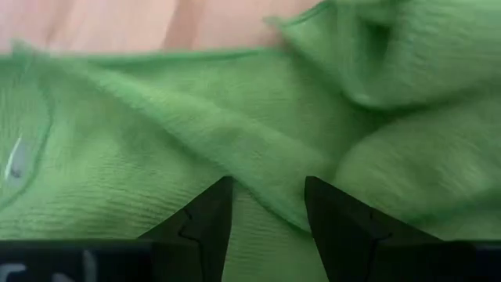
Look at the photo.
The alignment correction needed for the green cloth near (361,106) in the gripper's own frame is 4 centimeters to the right and 3 centimeters up.
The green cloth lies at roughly 12 centimeters from the camera.
